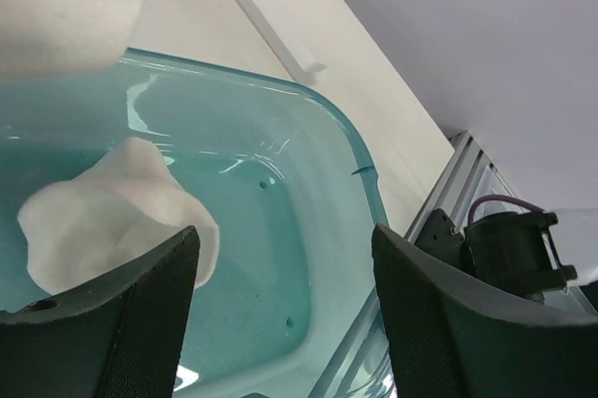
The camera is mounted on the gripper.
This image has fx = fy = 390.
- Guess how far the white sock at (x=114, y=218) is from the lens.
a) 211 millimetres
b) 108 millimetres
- a
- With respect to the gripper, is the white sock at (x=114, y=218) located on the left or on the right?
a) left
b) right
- a
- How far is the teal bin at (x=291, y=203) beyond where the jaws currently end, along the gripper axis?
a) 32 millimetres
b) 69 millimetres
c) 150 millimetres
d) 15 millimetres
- c
